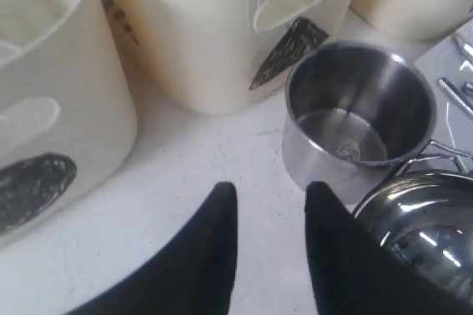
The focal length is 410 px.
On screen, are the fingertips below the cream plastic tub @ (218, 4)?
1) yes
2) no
1
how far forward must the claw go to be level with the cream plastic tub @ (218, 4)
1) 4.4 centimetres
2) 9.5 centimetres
2
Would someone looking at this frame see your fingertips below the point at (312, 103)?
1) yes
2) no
1
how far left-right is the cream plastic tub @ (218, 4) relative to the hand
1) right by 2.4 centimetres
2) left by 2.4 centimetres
2
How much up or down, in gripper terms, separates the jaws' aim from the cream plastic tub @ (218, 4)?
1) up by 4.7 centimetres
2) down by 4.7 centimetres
1
